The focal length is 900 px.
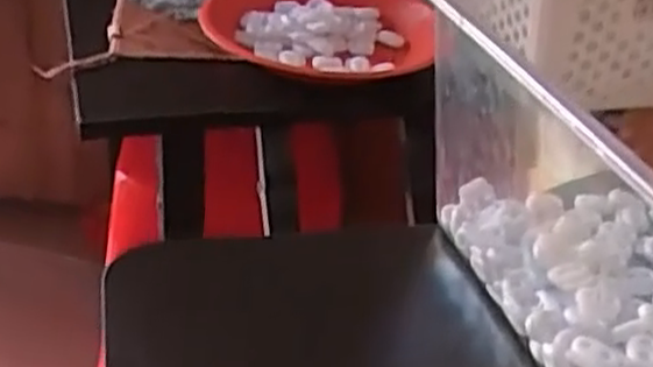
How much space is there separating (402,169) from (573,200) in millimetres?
362

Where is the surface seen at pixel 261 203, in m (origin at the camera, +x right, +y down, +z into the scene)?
(-0.060, 0.018, 0.821)

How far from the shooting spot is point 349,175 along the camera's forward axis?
3.077 ft

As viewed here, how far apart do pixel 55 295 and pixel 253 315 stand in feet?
3.98

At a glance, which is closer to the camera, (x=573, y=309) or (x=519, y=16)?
(x=573, y=309)

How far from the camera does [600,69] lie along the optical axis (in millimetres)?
644

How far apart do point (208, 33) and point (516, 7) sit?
0.24m

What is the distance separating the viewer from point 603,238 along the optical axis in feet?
1.66

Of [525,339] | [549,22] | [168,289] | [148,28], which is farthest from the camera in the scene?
[148,28]

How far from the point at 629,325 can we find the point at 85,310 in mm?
1310

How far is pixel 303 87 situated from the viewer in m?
0.63

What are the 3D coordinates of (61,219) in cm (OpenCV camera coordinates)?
(-50.8, 6.9, 170.6)

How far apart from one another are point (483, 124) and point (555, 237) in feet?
0.30

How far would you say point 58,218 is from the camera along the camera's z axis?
1709 millimetres

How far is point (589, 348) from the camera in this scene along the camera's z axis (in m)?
0.42

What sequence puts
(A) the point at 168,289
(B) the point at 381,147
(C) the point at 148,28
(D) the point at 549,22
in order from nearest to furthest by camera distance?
1. (A) the point at 168,289
2. (D) the point at 549,22
3. (C) the point at 148,28
4. (B) the point at 381,147

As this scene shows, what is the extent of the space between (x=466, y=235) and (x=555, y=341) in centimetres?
9.3

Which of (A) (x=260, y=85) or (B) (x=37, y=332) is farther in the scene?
(B) (x=37, y=332)

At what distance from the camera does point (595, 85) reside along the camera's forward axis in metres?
0.66

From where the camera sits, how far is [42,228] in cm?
171.4

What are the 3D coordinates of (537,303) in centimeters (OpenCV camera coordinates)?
(10.3, 5.9, 44.8)

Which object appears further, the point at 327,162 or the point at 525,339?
the point at 327,162

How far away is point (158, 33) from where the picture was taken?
27.54 inches
